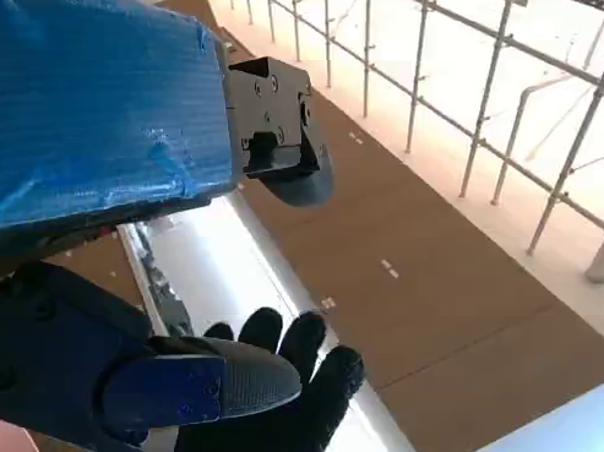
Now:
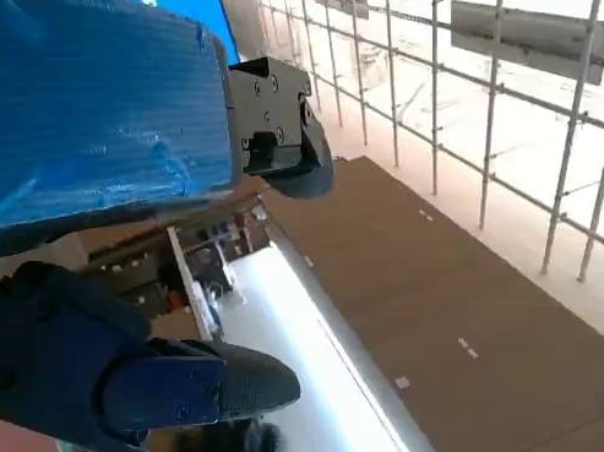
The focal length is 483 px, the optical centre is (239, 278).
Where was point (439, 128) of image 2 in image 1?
[371, 46]
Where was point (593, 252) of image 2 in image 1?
[506, 177]
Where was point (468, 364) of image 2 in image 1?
[388, 284]
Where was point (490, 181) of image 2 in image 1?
[418, 104]
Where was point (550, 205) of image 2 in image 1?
[472, 129]
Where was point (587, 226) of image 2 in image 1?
[503, 151]
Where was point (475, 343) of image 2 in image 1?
[396, 263]
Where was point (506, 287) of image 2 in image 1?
[427, 210]
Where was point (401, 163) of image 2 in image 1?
[333, 83]
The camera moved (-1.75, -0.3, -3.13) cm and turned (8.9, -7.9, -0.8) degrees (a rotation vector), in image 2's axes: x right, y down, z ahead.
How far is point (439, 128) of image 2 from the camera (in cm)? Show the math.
In image 1: (371, 46)
Lens distortion: small
Without the rotation = (371, 46) rotated by (-8.9, 7.9, 0.8) degrees = (438, 126)
Disparity in y = 126 − 128 = -2 px, too small to triangulate
Depth ≈ 336.5 cm
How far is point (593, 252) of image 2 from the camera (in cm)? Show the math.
In image 1: (506, 177)
Lens distortion: small
Without the rotation = (506, 177) rotated by (-8.9, 7.9, 0.8) degrees = (595, 252)
Disparity in x = 595 − 593 = 2 px, too small to triangulate
Depth ≈ 251.8 cm
